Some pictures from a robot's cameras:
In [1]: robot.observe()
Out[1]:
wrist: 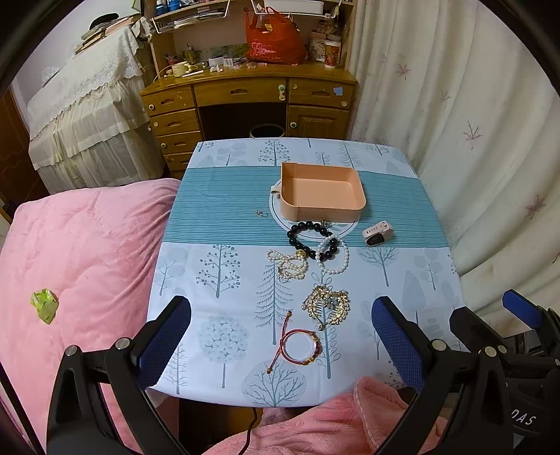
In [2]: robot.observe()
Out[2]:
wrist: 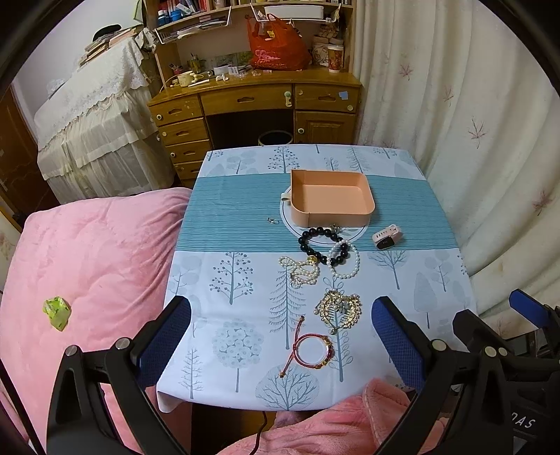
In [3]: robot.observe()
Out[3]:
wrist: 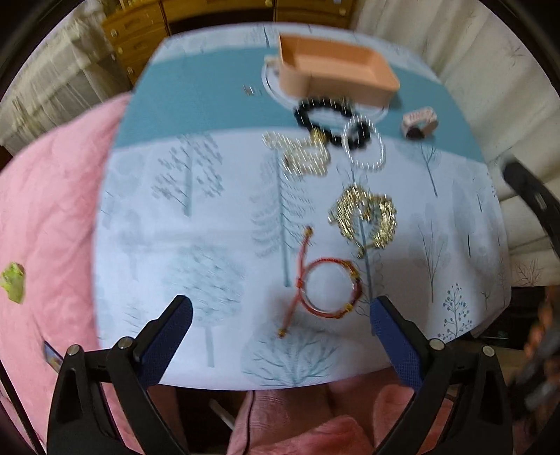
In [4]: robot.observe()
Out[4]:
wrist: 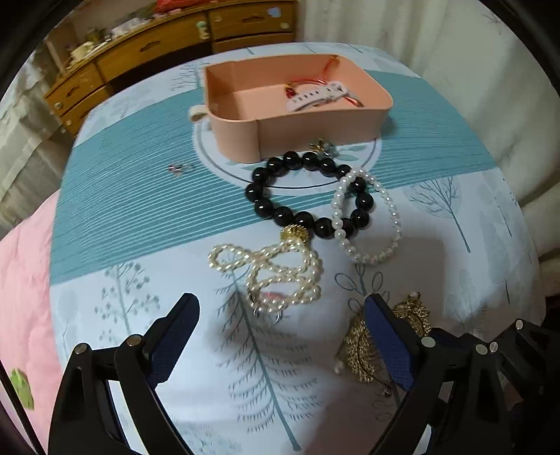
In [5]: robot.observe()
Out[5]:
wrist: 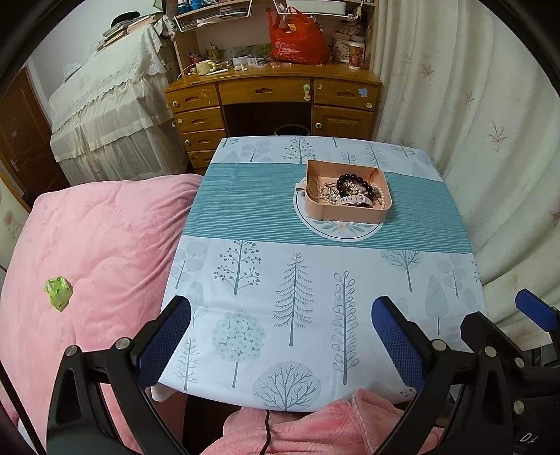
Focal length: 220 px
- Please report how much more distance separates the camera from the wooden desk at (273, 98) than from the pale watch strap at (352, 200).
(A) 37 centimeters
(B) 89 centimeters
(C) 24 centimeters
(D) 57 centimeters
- (D)
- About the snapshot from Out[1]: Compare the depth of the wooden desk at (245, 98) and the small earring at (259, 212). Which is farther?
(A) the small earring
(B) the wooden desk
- (B)
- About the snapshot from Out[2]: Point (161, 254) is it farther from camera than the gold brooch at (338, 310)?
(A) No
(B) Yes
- (B)
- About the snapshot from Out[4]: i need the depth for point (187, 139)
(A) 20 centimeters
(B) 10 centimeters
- (A)
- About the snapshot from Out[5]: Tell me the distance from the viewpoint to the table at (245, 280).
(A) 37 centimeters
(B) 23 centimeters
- (A)
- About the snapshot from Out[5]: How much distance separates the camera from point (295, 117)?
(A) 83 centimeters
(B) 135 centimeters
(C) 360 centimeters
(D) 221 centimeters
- (B)
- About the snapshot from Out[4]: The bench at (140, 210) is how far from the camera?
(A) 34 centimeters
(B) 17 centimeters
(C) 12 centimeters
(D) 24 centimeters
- (B)
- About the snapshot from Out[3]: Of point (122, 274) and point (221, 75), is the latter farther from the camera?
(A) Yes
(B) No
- (A)
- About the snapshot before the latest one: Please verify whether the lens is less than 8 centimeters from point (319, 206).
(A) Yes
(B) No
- (B)
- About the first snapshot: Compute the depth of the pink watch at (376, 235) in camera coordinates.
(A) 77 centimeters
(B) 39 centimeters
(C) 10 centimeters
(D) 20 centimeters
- (B)
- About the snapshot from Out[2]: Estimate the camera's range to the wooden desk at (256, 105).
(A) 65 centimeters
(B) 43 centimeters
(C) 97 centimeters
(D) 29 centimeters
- (C)
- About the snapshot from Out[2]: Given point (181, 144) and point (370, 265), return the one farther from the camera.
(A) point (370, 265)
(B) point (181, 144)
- (B)
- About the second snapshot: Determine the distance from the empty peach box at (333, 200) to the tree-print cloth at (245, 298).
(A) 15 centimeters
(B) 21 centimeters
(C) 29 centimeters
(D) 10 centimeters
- (C)
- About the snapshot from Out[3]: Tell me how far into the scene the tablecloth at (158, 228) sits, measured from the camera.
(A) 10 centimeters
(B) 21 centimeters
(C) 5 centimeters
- (B)
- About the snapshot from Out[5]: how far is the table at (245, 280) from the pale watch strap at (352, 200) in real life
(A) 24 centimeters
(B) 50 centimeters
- (A)
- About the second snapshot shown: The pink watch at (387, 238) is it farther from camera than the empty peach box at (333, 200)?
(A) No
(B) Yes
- (A)
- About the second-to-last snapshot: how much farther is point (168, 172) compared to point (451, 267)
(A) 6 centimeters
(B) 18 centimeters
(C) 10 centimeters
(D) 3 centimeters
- (D)
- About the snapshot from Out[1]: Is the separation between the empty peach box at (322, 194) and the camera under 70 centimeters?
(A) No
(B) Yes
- (B)
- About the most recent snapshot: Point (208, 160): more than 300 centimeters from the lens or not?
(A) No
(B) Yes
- (A)
